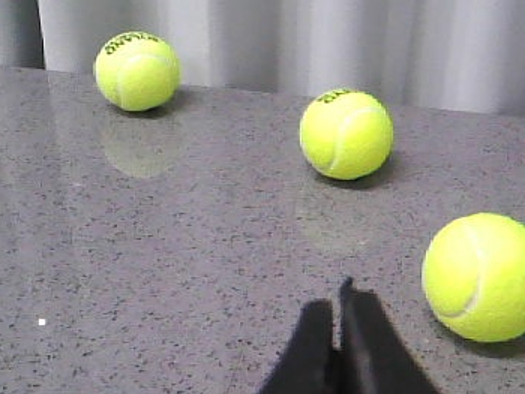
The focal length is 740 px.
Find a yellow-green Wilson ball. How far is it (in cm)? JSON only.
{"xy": [488, 271], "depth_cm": 36.5}
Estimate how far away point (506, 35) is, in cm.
65.2
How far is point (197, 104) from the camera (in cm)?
66.3
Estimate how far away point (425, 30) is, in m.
0.681
